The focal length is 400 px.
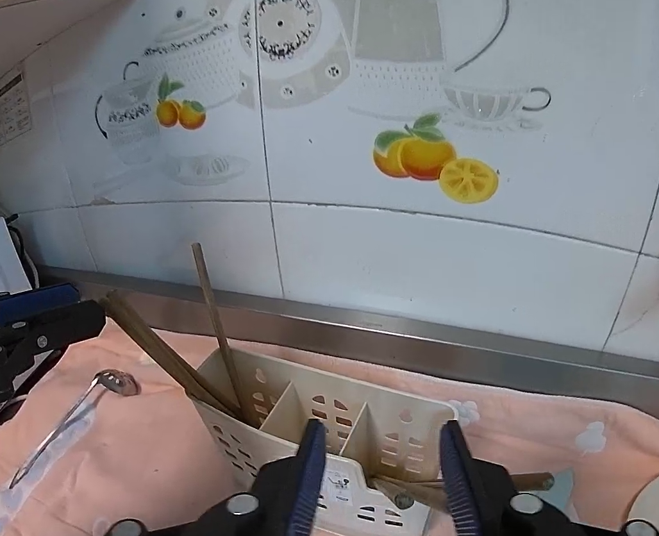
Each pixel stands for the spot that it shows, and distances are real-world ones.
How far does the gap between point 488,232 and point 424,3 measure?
0.190 metres

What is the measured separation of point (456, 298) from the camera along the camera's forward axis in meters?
0.342

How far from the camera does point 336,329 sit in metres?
0.379

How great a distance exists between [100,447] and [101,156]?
344 millimetres

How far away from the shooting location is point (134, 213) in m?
0.438

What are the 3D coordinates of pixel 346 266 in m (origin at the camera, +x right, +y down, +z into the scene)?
(0.016, -0.002, 0.369)

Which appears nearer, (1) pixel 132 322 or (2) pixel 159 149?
(1) pixel 132 322

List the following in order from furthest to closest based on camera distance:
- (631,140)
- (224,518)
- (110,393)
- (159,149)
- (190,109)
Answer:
(110,393) > (159,149) > (190,109) > (631,140) > (224,518)

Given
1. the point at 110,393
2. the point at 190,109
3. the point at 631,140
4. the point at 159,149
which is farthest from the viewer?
the point at 110,393

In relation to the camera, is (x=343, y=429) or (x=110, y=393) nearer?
(x=343, y=429)

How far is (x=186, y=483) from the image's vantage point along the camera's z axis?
13.51 inches

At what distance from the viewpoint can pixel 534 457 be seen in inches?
12.91

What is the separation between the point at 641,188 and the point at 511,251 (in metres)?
0.124

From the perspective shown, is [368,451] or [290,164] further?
[290,164]

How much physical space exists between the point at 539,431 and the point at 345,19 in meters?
0.411

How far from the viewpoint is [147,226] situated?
442mm

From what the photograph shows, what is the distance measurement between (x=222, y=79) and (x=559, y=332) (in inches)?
15.07

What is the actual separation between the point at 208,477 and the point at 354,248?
272mm

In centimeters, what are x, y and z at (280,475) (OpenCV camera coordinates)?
(-1.3, 5.0, 8.6)

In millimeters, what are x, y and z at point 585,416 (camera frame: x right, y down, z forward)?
(249, 138, 305)

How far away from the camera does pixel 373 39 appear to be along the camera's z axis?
0.853ft

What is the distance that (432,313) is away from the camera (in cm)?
35.9

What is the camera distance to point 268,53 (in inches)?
11.50
